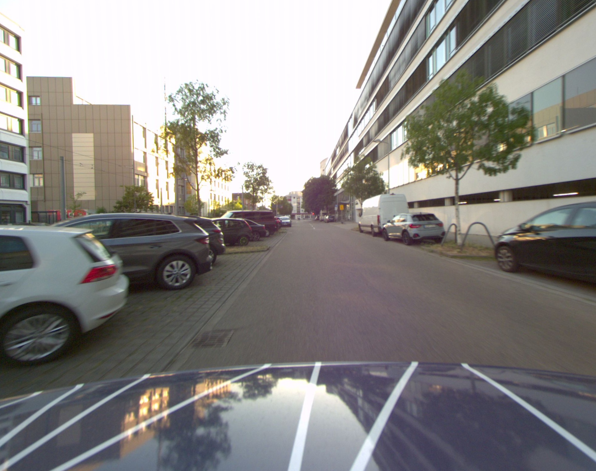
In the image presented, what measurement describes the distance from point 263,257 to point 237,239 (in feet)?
10.7

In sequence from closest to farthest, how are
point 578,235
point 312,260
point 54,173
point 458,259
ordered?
point 578,235, point 458,259, point 312,260, point 54,173

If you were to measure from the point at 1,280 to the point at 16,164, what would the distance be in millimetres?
42840

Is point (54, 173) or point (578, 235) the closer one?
point (578, 235)

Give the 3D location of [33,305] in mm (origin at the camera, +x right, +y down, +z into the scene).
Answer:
(-2692, 708, 3190)

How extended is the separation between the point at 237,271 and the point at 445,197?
51.0 ft

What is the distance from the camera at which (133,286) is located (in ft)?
19.0

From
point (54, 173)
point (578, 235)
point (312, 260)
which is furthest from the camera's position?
point (54, 173)

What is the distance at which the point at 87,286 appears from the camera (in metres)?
3.52

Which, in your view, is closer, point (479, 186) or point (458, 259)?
point (458, 259)

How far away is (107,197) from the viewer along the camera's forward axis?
5193 cm

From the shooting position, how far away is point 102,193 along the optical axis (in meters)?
51.9

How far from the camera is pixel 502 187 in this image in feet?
42.4

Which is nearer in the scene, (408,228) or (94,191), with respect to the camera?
(408,228)

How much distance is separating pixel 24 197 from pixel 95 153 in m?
19.4

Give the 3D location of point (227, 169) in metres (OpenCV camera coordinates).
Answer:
(-2.95, -2.85, 12.36)

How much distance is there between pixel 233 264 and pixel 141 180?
182 ft

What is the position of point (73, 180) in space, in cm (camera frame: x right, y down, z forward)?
(-3847, -965, 5187)

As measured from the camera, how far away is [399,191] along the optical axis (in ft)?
90.3

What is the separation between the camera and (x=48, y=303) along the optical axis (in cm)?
326

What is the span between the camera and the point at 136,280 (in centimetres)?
584

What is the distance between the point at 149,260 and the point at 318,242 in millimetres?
11762

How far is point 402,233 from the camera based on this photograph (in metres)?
12.5
